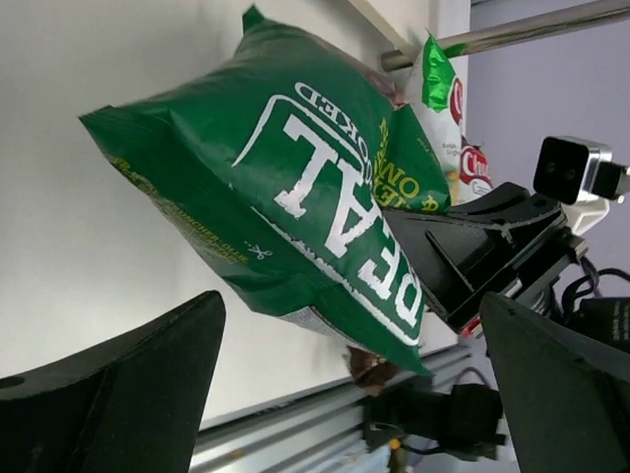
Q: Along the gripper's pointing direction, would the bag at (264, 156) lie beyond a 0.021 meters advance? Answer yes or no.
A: yes
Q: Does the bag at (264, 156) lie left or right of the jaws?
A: left
